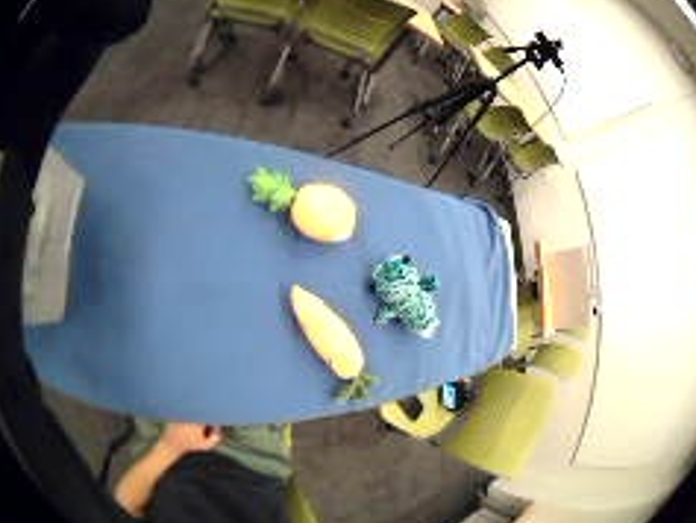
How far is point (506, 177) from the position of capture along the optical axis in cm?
242.1

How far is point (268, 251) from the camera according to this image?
0.333 m

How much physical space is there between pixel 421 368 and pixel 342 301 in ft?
0.813

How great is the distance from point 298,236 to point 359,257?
0.402 ft

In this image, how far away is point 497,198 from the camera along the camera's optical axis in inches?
88.40

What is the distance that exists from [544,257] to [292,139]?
1.590m

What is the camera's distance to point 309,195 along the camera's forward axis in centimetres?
31.9

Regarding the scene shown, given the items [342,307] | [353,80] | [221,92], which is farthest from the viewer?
[353,80]

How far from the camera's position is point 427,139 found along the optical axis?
5.830 feet

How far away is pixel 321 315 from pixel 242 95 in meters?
1.503

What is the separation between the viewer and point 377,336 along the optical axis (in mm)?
404

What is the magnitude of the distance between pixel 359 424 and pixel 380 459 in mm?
409

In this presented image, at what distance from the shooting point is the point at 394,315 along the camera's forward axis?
398 millimetres

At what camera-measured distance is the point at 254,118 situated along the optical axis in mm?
1121

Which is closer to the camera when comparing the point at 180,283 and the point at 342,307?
the point at 180,283

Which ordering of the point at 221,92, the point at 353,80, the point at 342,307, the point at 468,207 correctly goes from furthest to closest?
the point at 353,80 → the point at 221,92 → the point at 468,207 → the point at 342,307

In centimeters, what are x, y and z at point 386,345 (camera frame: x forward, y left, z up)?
(41.0, -7.4, -16.3)

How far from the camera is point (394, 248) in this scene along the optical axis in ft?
1.511

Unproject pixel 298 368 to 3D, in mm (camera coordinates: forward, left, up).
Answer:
(321, 79, -168)

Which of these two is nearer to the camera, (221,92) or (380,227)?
(380,227)

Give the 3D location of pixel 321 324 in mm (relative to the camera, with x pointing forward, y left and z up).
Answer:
(311, 38, -91)

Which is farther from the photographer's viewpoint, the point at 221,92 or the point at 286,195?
the point at 221,92

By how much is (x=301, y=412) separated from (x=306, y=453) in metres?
1.236
